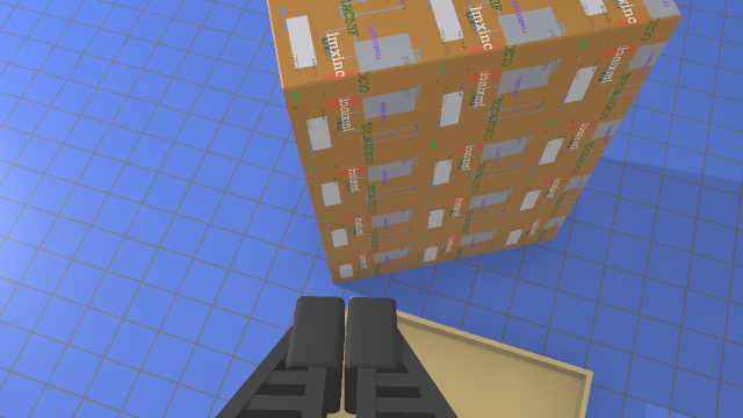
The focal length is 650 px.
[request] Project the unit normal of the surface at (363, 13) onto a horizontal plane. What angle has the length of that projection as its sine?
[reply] 0°
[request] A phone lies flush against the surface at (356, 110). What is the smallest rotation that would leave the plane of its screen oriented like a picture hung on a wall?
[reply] 0°
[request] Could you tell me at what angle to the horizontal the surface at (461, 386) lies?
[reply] 0°
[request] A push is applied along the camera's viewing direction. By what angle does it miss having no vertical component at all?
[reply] 65°
